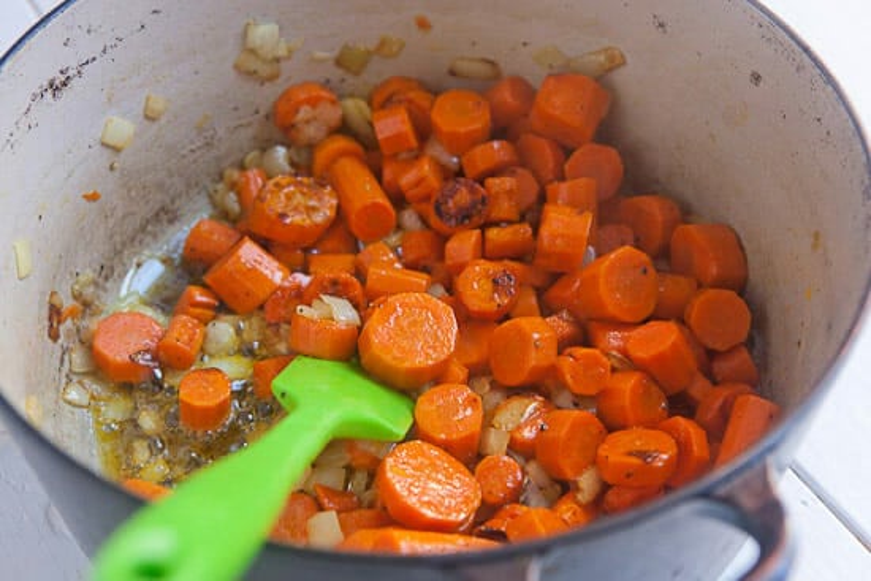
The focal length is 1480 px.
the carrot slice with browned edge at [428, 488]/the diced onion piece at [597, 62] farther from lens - the diced onion piece
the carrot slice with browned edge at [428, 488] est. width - 2.6 cm
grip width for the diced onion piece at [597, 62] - 1.0 cm
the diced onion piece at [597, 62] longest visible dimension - 2.2 cm
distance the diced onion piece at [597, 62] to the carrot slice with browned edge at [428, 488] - 18.4 cm
